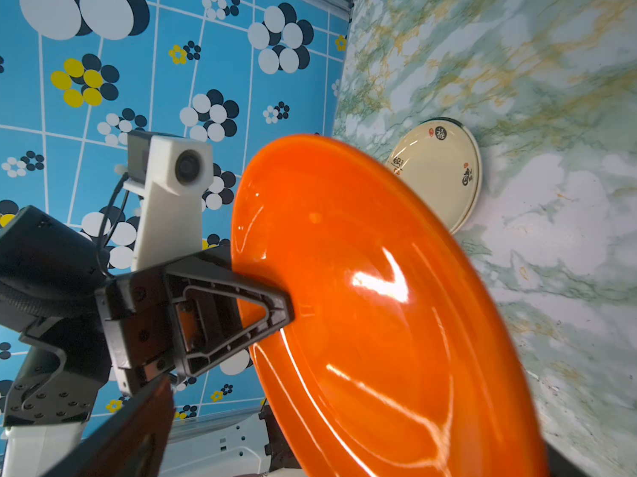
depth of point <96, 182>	50.2 centimetres
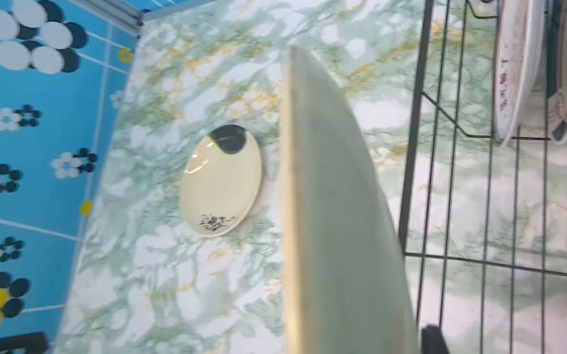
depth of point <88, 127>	80.9 centimetres
